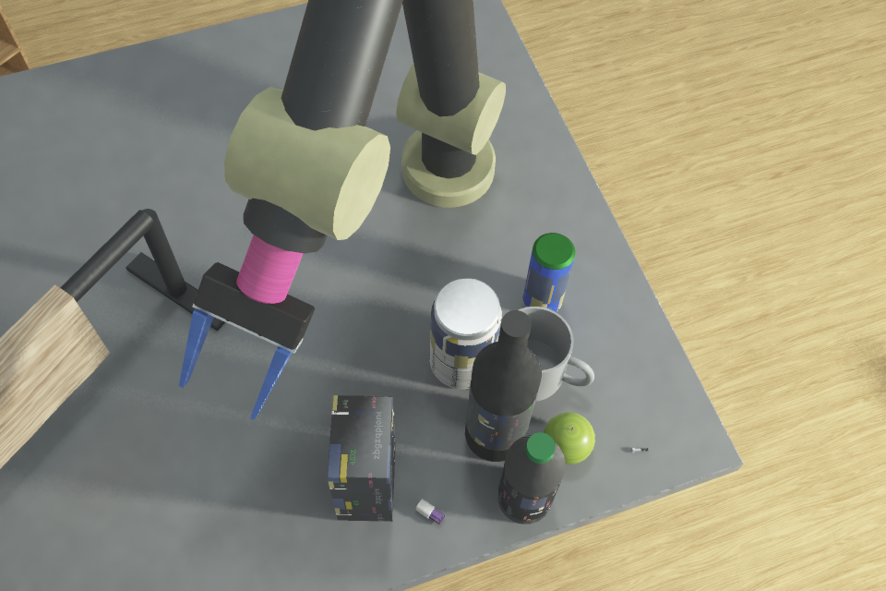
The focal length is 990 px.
How far is the jar at pixel (461,329) from me, looking through this camera? [feet] 3.7 feet
How far is the bottle at pixel (531,478) from me, looking through this camera? [feet] 3.5 feet
How far is the can at pixel (548,271) from me, looking through this camera? [feet] 4.0 feet
